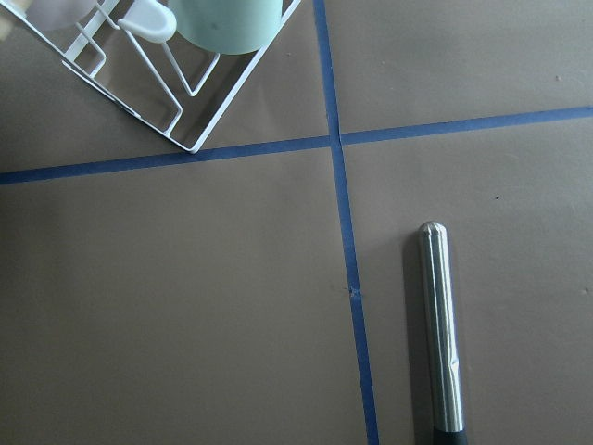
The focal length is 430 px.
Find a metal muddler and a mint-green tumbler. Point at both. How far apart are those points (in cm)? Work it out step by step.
Metal muddler: pixel (446, 380), depth ≈ 35.9 cm
Mint-green tumbler: pixel (225, 27), depth ≈ 26.1 cm
Offset in the image plane ≈ 30.0 cm
Depth offset = 35.9 - 26.1 = 9.8 cm
Distance = sqrt(offset in the image plane^2 + depth offset^2) = sqrt(30.0^2 + 9.8^2) = 31.6 cm
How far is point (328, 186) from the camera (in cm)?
37.2
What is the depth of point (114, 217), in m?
0.364
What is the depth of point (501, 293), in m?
0.378
